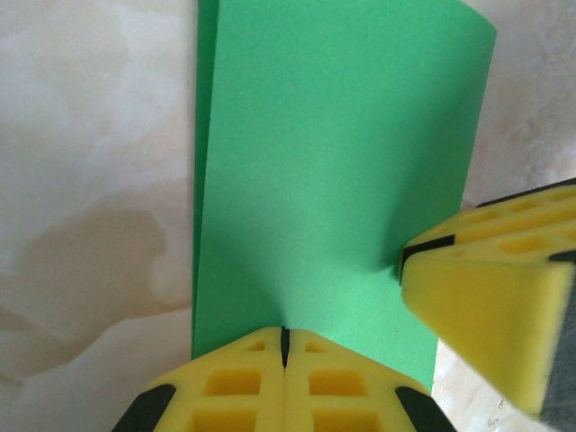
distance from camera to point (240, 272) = 8.3 cm
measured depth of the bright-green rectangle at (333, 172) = 9.1 cm
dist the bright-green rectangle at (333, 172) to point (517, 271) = 4.6 cm
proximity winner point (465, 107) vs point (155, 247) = Point (155, 247)
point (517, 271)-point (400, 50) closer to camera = Point (517, 271)
